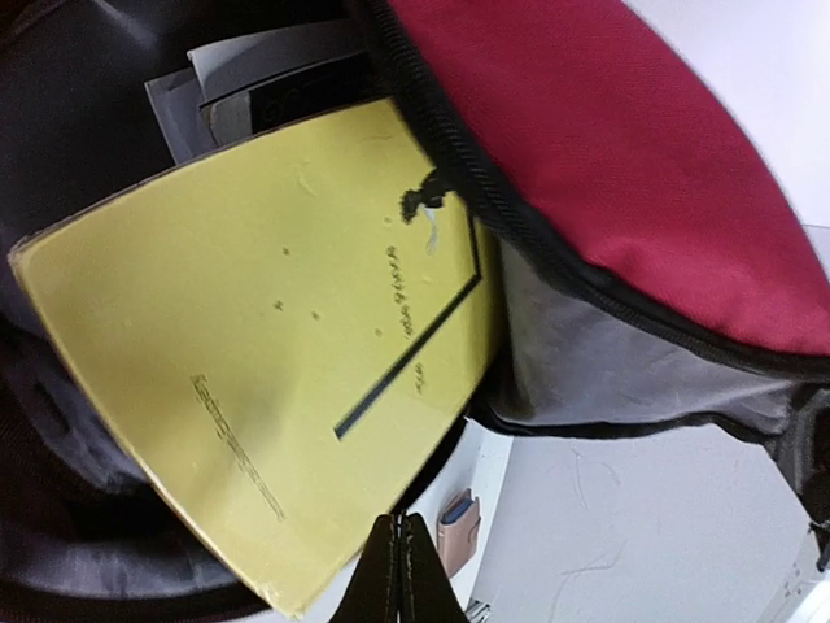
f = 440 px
1. Turn the image a quarter turn counterclockwise. Which of the yellow book at pixel (287, 352) or the grey-white book at pixel (261, 78) would then be further right?
a) the yellow book b) the grey-white book
a) the yellow book
2. Plotting raw top-origin pixel (x, y) centers on a standard y-up chart, which point sits nearer the chart's bottom, the grey-white book at pixel (261, 78) or the yellow book at pixel (287, 352)?
a) the yellow book b) the grey-white book
b) the grey-white book
